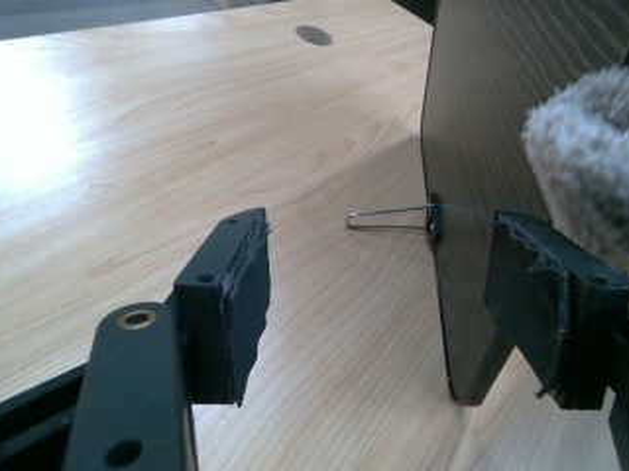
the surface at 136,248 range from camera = 27.4 centimeters
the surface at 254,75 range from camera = 44.0 centimeters
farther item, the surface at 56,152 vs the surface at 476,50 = The surface at 56,152
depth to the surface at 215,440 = 21.5 centimeters
